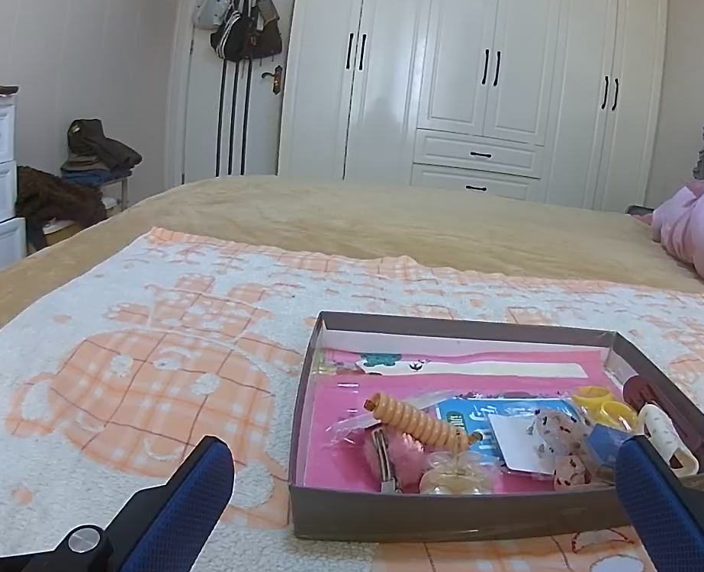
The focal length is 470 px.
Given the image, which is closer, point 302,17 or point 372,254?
point 372,254

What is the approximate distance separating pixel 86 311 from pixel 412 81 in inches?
98.23

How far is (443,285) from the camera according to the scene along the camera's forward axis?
1.999ft

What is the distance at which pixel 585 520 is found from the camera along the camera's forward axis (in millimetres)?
220

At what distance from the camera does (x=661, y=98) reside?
7.874 ft

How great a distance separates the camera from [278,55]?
2.923 metres

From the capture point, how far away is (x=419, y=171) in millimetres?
2706

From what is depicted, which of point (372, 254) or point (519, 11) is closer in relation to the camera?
point (372, 254)

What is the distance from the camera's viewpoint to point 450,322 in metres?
0.426

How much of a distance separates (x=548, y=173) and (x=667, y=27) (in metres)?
1.403

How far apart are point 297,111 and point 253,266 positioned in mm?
2216

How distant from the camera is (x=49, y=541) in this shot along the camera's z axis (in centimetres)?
18.7

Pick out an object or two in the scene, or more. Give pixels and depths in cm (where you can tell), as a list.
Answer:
- bed [345, 226]
- grey tray [445, 523]: 21.8 cm

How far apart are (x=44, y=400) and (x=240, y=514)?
0.198 m

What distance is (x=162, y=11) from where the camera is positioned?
2680mm

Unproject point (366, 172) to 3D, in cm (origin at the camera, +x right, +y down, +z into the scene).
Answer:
(7.5, -66.7, 272.2)

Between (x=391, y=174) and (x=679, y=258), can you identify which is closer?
(x=679, y=258)

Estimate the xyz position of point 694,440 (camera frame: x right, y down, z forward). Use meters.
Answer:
(0.244, 0.110, 0.259)
